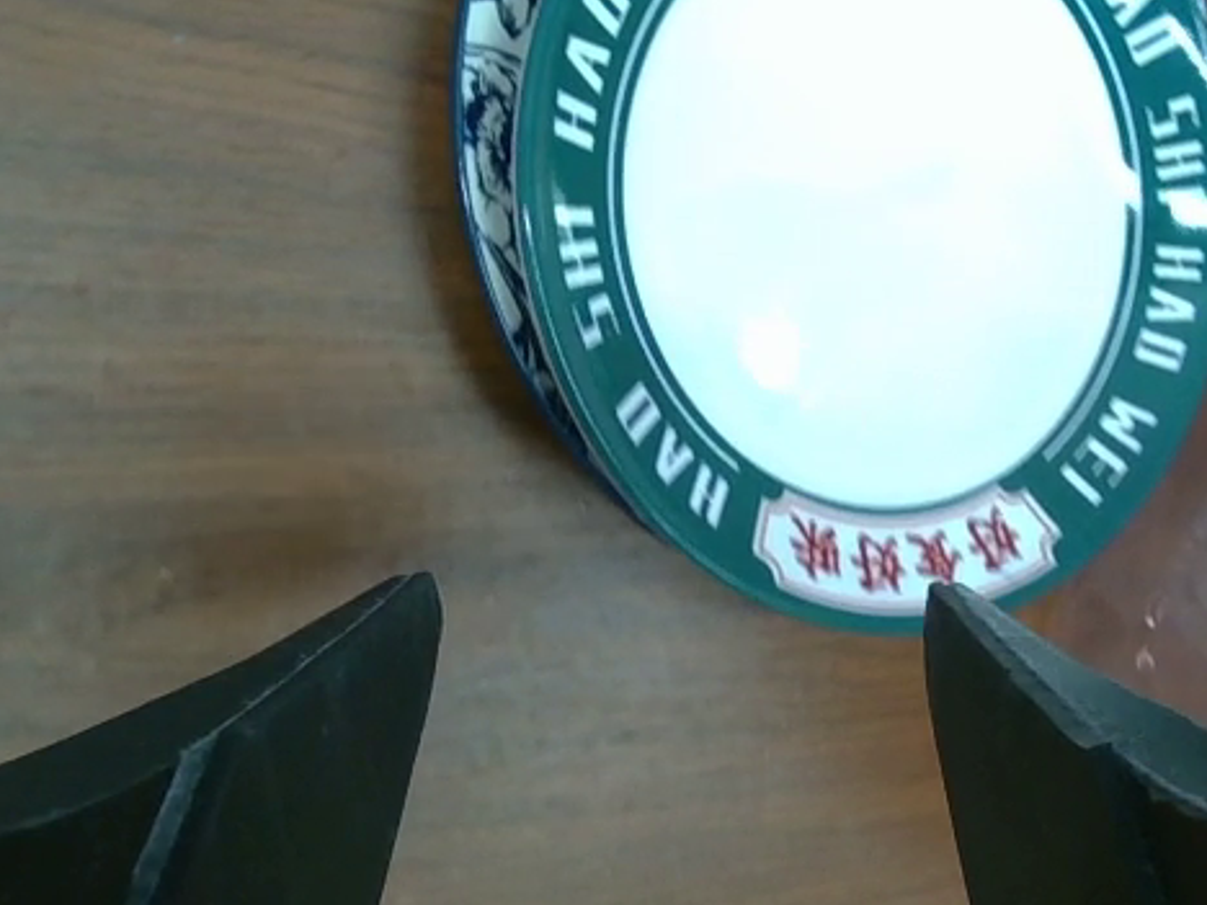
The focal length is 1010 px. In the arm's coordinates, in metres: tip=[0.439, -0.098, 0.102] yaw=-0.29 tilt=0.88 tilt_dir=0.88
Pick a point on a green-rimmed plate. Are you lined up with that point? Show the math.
Green-rimmed plate: at (875, 140)
Spot straight below the gripper: (528, 528)
Gap right in the image ≈ 0.085 m
Gap up in the image ≈ 0.093 m
Image right, in the arm's axes = (cos(yaw), sin(yaw)) = (cos(-0.29), sin(-0.29)) = (0.958, -0.286)
Image up, in the arm's axes = (-sin(yaw), cos(yaw)) = (0.286, 0.958)
Move = gap right × image right + gap up × image up = 0.085 × (0.958, -0.286) + 0.093 × (0.286, 0.958) = (0.108, 0.065) m
Goal = tip + move = (0.439, -0.098) + (0.108, 0.065) = (0.547, -0.033) m
Distance to move = √(0.108² + 0.065²) = 0.126 m
Lined up (within 0.02 m)? 0.126 ≥ 0.02, so no
